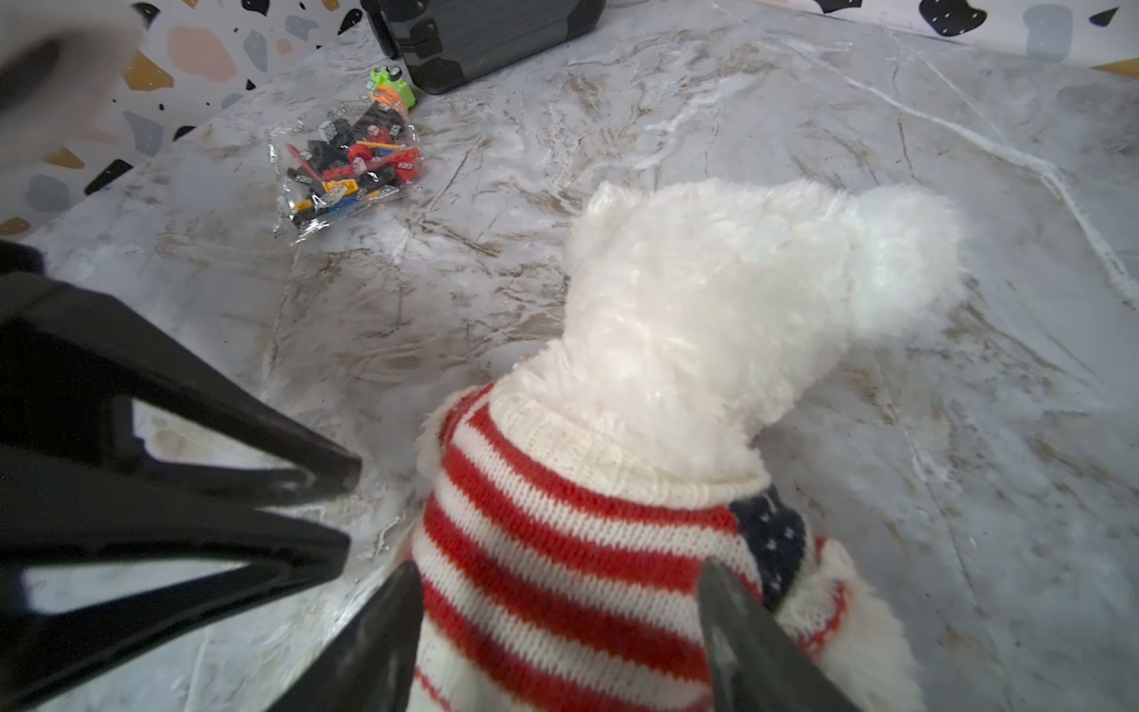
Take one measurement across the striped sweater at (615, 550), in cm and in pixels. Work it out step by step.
True span ≈ 12.2 cm
Endpoints: (411, 548), (815, 553)
Apparent span = √((815 − 411)² + (553 − 548)²) = 404 px
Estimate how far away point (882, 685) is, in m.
0.105
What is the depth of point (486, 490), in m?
0.122
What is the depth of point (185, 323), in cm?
31.1
